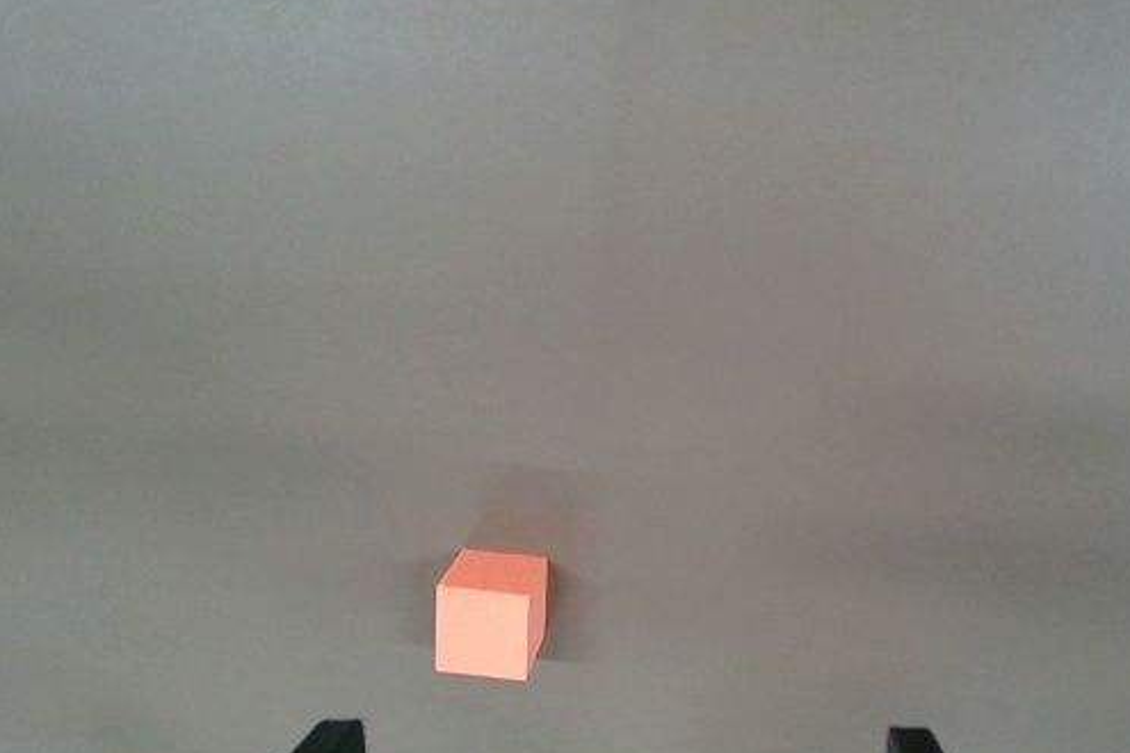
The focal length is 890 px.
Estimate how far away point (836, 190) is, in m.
0.539
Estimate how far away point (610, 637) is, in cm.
63.3
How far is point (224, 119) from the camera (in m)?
0.540
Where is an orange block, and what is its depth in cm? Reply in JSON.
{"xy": [491, 589], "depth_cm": 56.9}
